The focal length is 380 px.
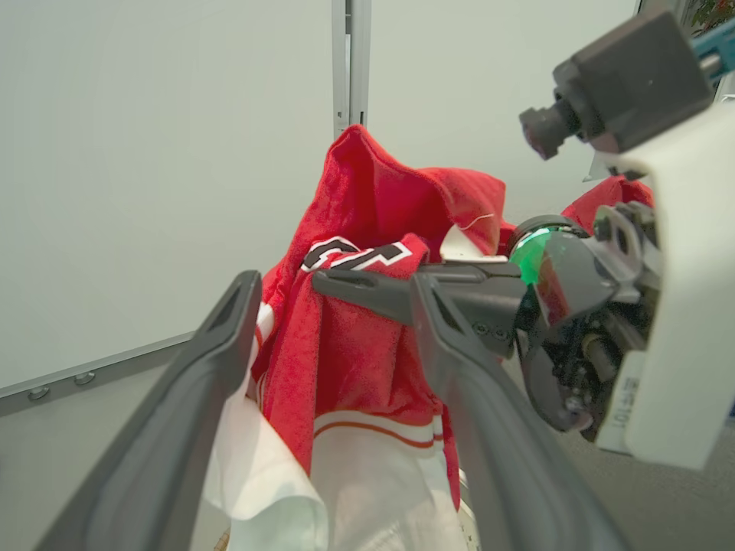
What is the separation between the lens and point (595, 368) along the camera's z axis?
123 mm

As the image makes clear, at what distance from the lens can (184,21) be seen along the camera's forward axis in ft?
1.77

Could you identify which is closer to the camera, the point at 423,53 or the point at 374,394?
the point at 374,394

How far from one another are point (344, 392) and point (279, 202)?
654 mm

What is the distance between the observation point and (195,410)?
0.06 m

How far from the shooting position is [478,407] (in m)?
0.08

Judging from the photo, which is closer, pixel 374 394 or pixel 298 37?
pixel 374 394

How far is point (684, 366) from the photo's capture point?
9.4 cm

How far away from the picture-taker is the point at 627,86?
10.2 centimetres

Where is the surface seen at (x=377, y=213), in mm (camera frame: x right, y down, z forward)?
(5, -29, 177)

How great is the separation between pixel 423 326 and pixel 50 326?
30.79 inches

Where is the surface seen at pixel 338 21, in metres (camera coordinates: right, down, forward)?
(-0.052, -0.479, 0.682)

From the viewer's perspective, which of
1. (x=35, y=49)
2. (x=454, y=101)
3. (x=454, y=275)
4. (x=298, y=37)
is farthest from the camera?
(x=454, y=101)

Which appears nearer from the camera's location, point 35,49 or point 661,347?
point 661,347

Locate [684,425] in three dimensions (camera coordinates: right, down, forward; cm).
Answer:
(7.7, 3.7, 9.8)

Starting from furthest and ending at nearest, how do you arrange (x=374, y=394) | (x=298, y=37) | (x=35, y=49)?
(x=298, y=37) > (x=35, y=49) > (x=374, y=394)

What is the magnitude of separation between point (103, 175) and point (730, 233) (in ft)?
2.36

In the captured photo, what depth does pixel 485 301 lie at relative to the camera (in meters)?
0.14

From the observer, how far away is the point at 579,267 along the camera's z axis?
0.13 meters

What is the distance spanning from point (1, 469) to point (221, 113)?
728 millimetres

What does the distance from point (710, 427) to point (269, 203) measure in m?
0.74

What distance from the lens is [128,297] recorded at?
673 millimetres

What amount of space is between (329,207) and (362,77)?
693 mm
